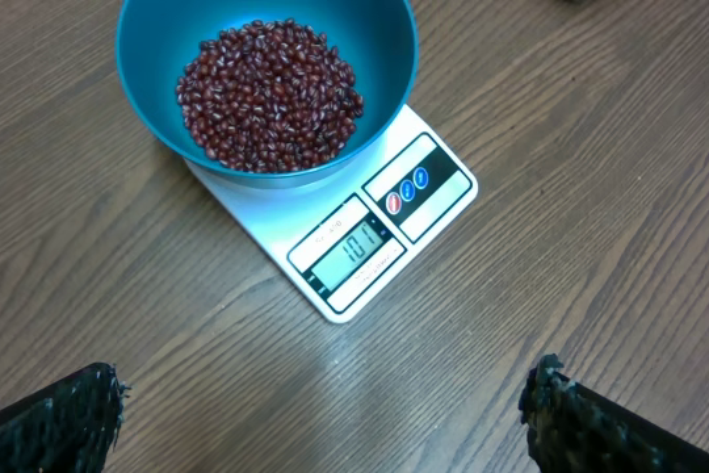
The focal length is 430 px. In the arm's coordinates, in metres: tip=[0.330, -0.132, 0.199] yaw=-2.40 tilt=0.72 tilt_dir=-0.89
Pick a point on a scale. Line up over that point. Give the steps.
Scale: at (343, 229)
Spot straight below the gripper: (309, 365)
Error right in the image ≈ 0.021 m
Error up in the image ≈ 0.092 m
Image right, in the arm's axes = (cos(yaw), sin(yaw)) = (cos(-2.40), sin(-2.40)) = (-0.737, -0.675)
Image up, in the arm's axes = (-sin(yaw), cos(yaw)) = (0.675, -0.737)
Move = error right × image right + error up × image up = 0.021 × (-0.737, -0.675) + 0.092 × (0.675, -0.737) = (0.047, -0.082) m
Goal = tip + move = (0.330, -0.132) + (0.047, -0.082) = (0.377, -0.214) m
Length of the move = √(0.047² + (-0.082)²) = 0.095 m
Lined up before moving (within 0.02 m)? 0.095 ≥ 0.02, so no
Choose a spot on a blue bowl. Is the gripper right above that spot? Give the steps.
Blue bowl: at (369, 26)
Spot straight below the gripper: (309, 365)
Error right in the image ≈ 0.034 m
Error up in the image ≈ 0.217 m
Image right, in the arm's axes = (cos(yaw), sin(yaw)) = (cos(-2.40), sin(-2.40)) = (-0.737, -0.675)
Image up, in the arm's axes = (-sin(yaw), cos(yaw)) = (0.675, -0.737)
Move = error right × image right + error up × image up = 0.034 × (-0.737, -0.675) + 0.217 × (0.675, -0.737) = (0.121, -0.183) m
Goal = tip + move = (0.330, -0.132) + (0.121, -0.183) = (0.451, -0.315) m
Length of the move = √(0.121² + (-0.183)²) = 0.219 m
Lined up (within 0.02 m)? 0.219 ≥ 0.02, so no
